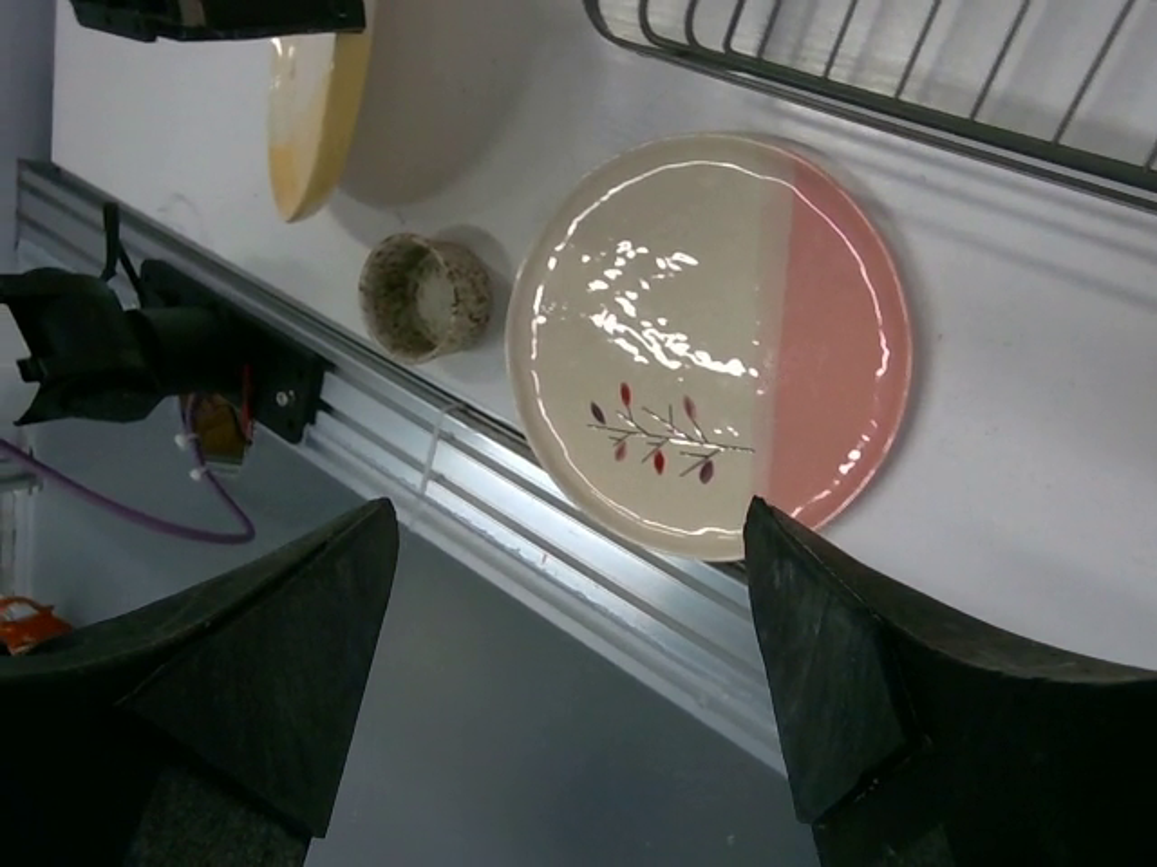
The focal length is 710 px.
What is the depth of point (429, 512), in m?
0.470
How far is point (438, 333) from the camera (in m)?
0.434
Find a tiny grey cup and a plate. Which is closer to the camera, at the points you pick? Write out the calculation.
Tiny grey cup: pixel (423, 288), depth: about 43.2 cm
Plate: pixel (709, 335), depth: about 35.1 cm
Depths: 35.1 < 43.2
Closer to the camera: plate
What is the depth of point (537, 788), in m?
0.465
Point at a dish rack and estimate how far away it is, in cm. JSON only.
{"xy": [1038, 89], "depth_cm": 27.2}
